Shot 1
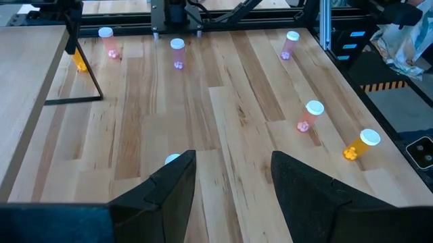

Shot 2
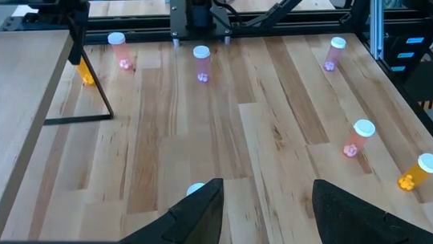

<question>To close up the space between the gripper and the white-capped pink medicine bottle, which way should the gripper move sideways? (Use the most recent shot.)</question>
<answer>Right.</answer>
